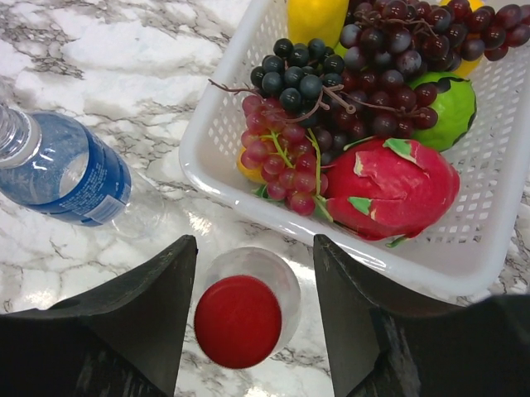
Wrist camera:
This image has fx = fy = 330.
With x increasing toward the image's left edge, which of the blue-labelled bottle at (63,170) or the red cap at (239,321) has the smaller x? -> The red cap
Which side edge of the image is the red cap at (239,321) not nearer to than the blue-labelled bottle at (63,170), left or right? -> Left
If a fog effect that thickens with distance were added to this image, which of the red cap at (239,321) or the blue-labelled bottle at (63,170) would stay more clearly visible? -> The red cap
